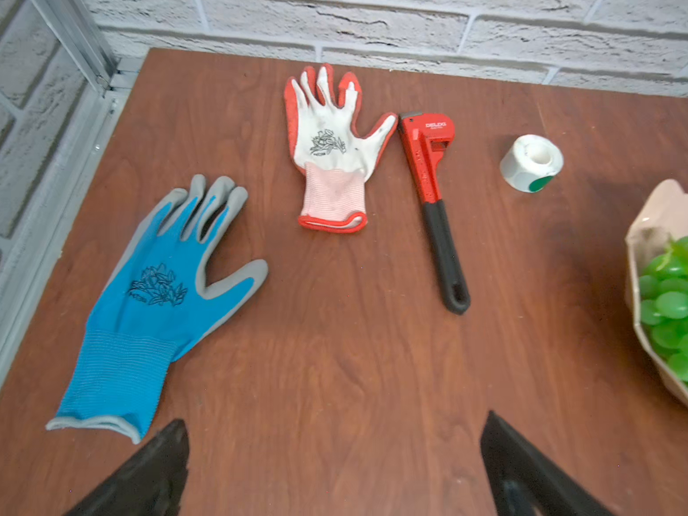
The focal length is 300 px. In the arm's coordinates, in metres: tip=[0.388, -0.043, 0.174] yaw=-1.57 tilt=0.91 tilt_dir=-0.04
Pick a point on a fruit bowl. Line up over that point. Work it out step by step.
Fruit bowl: pixel (673, 218)
Where the gripper would land: (325, 419)
Error right in the image ≈ 0.340 m
Error up in the image ≈ 0.164 m
Image right, in the arm's axes = (cos(yaw), sin(yaw)) = (cos(-1.57), sin(-1.57)) = (0.001, -1.000)
Image up, in the arm's axes = (-sin(yaw), cos(yaw)) = (1.000, 0.001)
Move = error right · image right + error up · image up = 0.340 · (0.001, -1.000) + 0.164 · (1.000, 0.001) = (0.164, -0.340) m
Target = tip + move = (0.388, -0.043) + (0.164, -0.340) = (0.552, -0.383) m
Length of the move = √(0.164² + (-0.340)²) = 0.377 m
Lined up before moving (within 0.02 m)? 0.377 ≥ 0.02, so no
